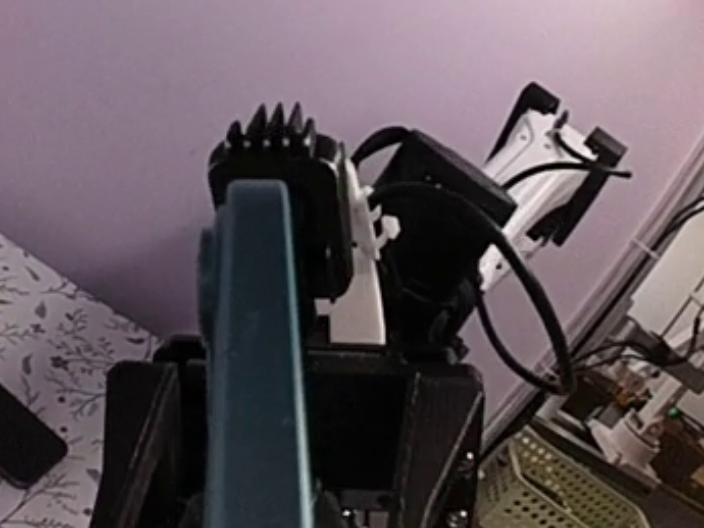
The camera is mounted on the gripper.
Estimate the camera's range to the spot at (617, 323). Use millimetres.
798 millimetres from the camera.
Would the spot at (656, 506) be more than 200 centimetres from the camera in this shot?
yep
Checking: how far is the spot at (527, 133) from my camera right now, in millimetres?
The camera is 493 millimetres from the spot at (527, 133).
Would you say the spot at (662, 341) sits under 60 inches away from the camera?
yep
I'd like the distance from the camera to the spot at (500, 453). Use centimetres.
It's 84.1 centimetres away.
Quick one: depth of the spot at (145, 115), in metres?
Its depth is about 0.706 metres.
